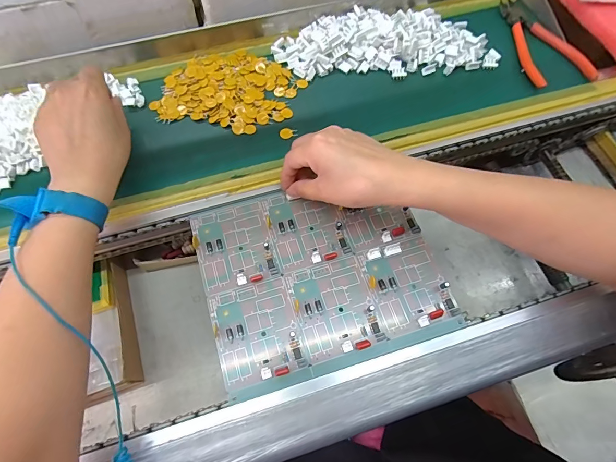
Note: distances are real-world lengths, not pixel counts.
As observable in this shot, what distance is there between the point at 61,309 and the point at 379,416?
0.807 ft

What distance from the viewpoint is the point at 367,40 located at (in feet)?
1.34

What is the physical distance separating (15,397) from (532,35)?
2.006ft

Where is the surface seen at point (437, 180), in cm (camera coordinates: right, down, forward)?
(10.1, -3.9, 27.8)

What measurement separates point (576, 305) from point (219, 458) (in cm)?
33.5

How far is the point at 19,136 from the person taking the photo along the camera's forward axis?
33.0 cm

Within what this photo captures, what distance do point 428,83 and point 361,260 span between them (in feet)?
0.78

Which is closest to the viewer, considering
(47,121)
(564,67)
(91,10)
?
(47,121)

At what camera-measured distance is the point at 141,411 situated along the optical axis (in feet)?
1.20

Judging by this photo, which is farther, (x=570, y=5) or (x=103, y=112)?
(x=570, y=5)

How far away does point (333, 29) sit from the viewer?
40.9cm

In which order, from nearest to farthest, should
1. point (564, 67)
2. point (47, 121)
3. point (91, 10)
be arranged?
point (47, 121)
point (91, 10)
point (564, 67)

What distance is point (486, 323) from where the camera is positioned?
1.056ft

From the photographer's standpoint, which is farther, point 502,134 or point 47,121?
point 502,134

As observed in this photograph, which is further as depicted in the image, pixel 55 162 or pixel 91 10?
pixel 91 10

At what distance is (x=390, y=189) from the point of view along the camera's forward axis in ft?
0.92

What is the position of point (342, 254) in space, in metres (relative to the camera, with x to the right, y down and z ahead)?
(0.033, 0.023, 0.340)

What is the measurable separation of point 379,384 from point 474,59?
0.38 metres

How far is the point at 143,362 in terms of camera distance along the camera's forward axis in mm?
383

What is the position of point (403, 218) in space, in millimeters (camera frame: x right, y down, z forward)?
(96, -12, 357)

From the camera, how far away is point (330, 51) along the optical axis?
0.41m

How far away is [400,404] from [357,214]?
17.6 cm

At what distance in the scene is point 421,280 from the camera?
0.34 m
